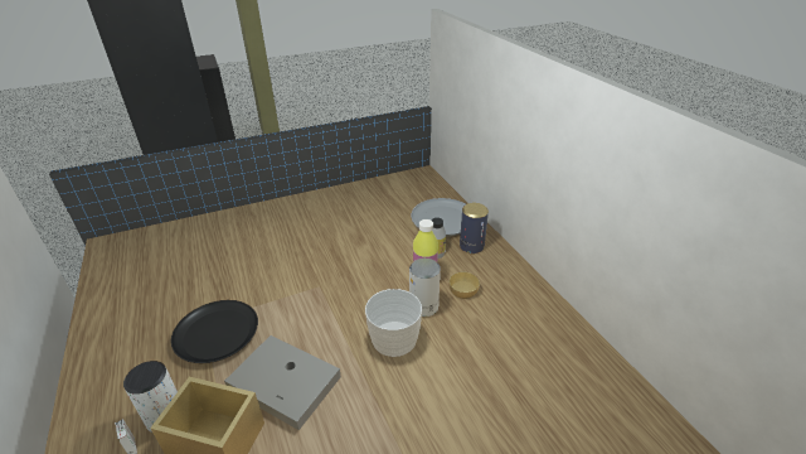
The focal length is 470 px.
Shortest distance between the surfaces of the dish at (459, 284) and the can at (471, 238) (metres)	0.10 m
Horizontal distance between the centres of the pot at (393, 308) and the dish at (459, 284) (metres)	0.22 m
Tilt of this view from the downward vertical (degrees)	55 degrees
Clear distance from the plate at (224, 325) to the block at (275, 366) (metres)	0.03 m
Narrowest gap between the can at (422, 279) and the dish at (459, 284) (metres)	0.04 m
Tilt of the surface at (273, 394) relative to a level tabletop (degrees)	1 degree
